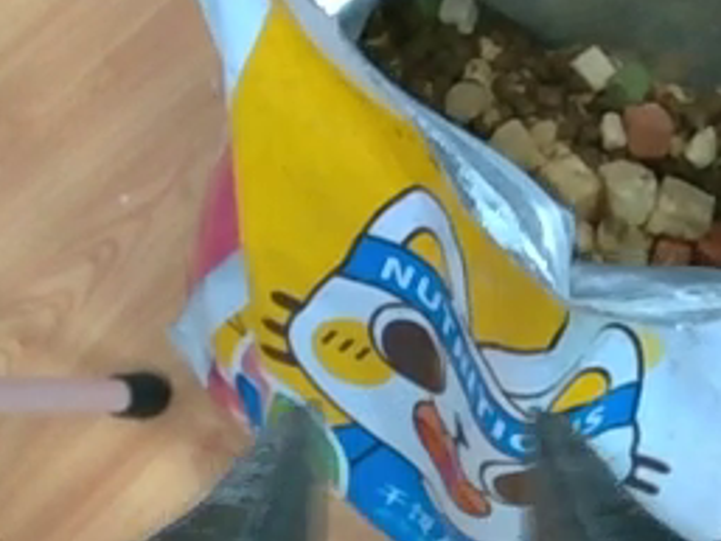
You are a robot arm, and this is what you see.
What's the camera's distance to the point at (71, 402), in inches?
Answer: 18.3 in
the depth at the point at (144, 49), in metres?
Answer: 0.546 m
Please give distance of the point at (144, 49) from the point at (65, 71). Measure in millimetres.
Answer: 37 mm
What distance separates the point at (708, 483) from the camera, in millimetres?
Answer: 296 mm
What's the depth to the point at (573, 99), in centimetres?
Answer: 39.1 cm
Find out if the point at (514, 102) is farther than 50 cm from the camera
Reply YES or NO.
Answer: NO
